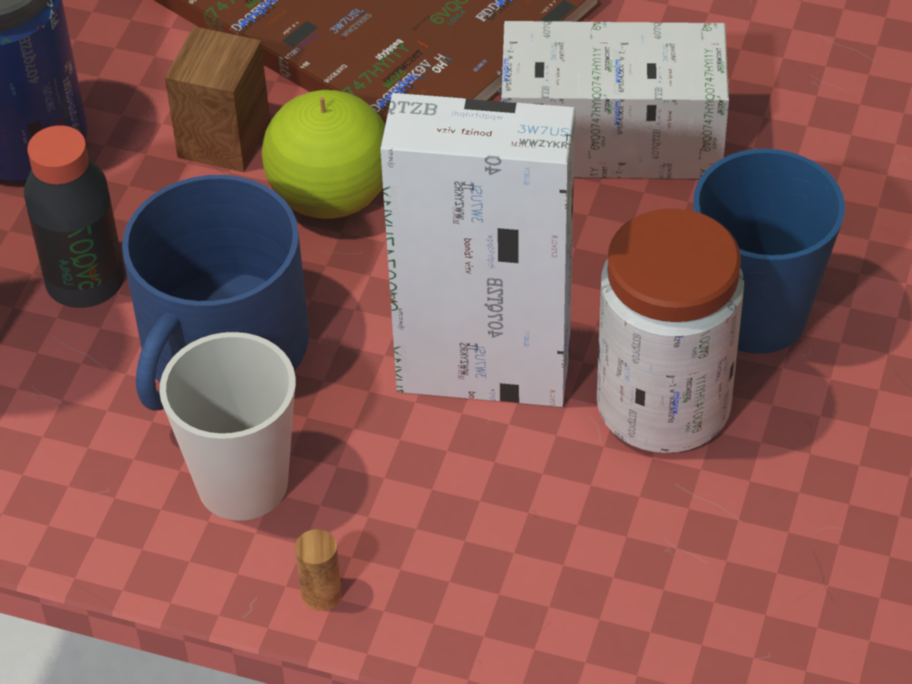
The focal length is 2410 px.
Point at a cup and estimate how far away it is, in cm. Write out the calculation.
Position in the image: (774, 223)
Opposite edges: (752, 150), (806, 323)
Size in pixels = √((806 − 752)² + (323 − 150)²) = 181 px
Physical size ≈ 9.7 cm
Depth = focal length × physical size ÷ size in pixels = 2410 × 9.7 ÷ 181 = 129.2 cm
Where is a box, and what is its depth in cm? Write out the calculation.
Position in the image: (627, 91)
Opposite edges: (501, 98), (728, 101)
Size in pixels = √((728 − 501)² + (101 − 98)²) = 227 px
Physical size ≈ 12.5 cm
Depth = focal length × physical size ÷ size in pixels = 2410 × 12.5 ÷ 227 = 132.7 cm
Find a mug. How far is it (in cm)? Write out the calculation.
Position in the image: (213, 262)
Opposite edges: (131, 298), (303, 279)
Size in pixels = √((303 − 131)² + (298 − 279)²) = 173 px
Physical size ≈ 8.9 cm
Depth = focal length × physical size ÷ size in pixels = 2410 × 8.9 ÷ 173 = 124.0 cm
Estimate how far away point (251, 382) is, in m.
1.220
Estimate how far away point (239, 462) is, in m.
1.180
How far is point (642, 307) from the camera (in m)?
1.165
